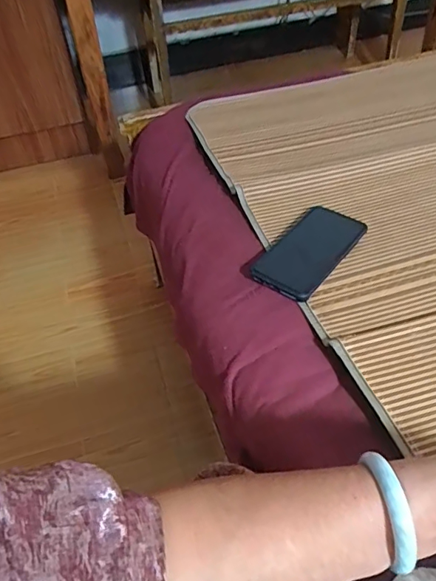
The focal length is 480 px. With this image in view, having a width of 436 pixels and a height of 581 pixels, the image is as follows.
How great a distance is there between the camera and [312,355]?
506mm

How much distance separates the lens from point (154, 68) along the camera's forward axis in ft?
6.291

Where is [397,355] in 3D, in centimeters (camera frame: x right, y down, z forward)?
(18.6, 6.7, 50.2)

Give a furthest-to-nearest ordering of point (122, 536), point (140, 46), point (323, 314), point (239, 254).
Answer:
point (140, 46), point (239, 254), point (323, 314), point (122, 536)

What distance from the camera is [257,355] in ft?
1.693

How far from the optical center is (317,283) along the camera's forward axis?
555 millimetres

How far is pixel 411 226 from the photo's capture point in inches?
25.00

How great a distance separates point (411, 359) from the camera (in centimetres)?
50.1

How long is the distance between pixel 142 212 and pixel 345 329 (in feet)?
1.546

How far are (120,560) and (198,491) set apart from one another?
0.223ft

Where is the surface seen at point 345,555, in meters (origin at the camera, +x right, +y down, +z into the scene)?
(0.080, 0.166, 0.303)

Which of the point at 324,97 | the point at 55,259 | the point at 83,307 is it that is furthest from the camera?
the point at 55,259

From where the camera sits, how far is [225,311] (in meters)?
0.555

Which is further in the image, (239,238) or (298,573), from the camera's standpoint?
(239,238)

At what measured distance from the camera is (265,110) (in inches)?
33.60

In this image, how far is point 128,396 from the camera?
101.2cm

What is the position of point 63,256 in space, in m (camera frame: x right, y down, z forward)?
(-0.434, -0.096, 1.356)

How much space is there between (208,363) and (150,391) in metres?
0.484

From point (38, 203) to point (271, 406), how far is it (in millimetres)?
1296

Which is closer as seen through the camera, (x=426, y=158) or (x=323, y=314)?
(x=323, y=314)

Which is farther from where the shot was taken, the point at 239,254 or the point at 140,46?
the point at 140,46

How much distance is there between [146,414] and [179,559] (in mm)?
702

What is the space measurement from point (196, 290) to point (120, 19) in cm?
169.5
